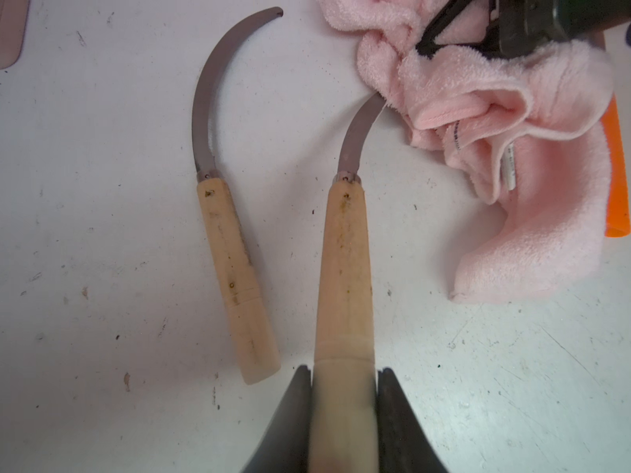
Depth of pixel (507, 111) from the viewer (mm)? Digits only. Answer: 156
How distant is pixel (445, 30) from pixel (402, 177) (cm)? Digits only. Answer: 10.4
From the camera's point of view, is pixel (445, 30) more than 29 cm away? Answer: no
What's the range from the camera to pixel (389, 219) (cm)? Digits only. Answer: 19.9
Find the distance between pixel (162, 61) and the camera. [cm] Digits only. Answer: 23.1
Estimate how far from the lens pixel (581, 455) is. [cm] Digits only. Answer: 16.4
